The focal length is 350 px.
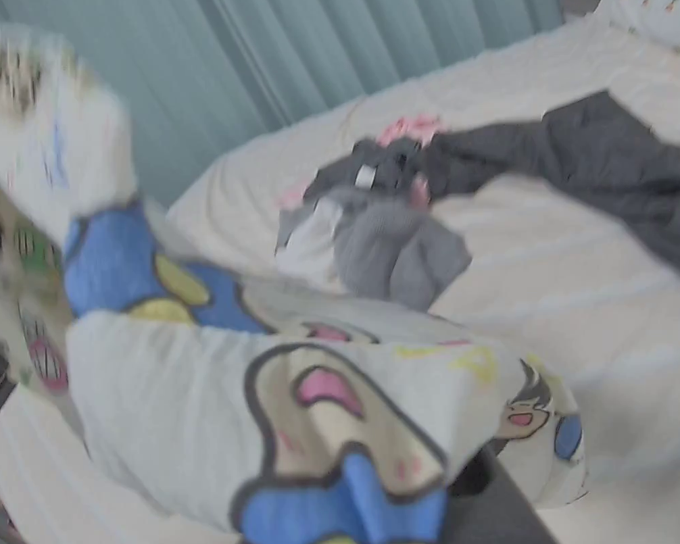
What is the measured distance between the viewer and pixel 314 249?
510 mm

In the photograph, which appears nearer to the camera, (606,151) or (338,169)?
(606,151)

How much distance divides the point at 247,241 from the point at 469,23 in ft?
3.88

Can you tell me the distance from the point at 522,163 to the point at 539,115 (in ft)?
0.65

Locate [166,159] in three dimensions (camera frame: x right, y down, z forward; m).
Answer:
(-1.053, -0.621, 1.928)

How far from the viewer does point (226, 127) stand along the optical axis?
167.4 cm

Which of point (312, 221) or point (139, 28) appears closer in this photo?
point (312, 221)

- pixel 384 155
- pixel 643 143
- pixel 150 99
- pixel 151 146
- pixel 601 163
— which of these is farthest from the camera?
pixel 151 146

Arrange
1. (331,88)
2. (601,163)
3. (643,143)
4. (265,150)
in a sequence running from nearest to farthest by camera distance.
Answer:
(643,143) → (601,163) → (265,150) → (331,88)

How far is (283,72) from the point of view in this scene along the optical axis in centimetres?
139.6

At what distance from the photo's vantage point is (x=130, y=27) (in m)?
1.36

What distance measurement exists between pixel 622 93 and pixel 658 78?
0.09m

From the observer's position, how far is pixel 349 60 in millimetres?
1296

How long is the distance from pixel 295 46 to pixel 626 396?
5.179 ft

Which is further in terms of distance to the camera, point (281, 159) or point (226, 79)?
point (226, 79)

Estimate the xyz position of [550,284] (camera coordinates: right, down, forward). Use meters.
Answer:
(0.210, 0.021, 0.320)

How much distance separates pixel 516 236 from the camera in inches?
15.12

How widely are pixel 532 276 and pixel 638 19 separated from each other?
0.73 metres

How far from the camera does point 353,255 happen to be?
0.41 m

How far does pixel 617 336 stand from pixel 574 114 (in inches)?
13.48

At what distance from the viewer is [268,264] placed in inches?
24.48

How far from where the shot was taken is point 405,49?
1.22m

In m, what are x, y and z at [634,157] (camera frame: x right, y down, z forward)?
(0.311, -0.105, 0.278)
